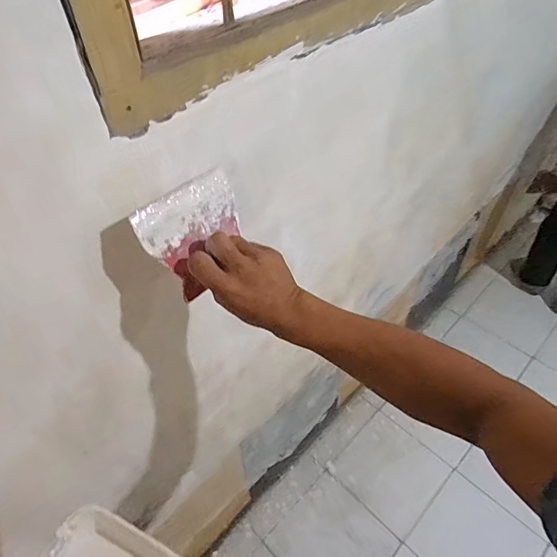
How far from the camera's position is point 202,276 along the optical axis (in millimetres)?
431

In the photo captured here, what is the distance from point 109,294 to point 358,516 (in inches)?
47.60

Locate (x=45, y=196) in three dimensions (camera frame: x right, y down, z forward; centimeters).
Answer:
(-20.8, -7.3, 37.1)

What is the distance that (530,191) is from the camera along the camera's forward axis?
6.092 ft

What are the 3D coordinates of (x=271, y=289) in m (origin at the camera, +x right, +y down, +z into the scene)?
(-0.008, 0.011, 0.443)

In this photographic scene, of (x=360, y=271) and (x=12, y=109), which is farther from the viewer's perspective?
(x=360, y=271)

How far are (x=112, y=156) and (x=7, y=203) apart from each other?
0.330 ft

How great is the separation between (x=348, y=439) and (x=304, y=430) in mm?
285

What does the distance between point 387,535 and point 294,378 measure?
63.0 cm

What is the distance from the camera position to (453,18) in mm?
736

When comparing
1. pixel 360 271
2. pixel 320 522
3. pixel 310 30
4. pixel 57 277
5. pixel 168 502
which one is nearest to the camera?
pixel 57 277

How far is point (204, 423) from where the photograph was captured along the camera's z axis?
82.7 centimetres

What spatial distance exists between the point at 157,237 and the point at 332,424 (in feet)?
4.213

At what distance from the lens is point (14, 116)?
1.082ft

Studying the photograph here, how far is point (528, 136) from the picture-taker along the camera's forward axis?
4.786ft

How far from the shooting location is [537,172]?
179.6 cm

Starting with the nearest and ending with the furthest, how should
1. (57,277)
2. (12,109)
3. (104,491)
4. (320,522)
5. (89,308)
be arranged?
1. (12,109)
2. (57,277)
3. (89,308)
4. (104,491)
5. (320,522)

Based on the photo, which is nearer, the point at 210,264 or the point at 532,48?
the point at 210,264

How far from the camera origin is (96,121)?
14.79 inches

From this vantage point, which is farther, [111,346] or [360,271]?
[360,271]

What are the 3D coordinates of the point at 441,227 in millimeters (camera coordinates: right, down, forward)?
(489, -153, 1308)

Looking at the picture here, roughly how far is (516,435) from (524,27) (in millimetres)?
1018

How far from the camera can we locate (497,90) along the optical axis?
3.964 ft
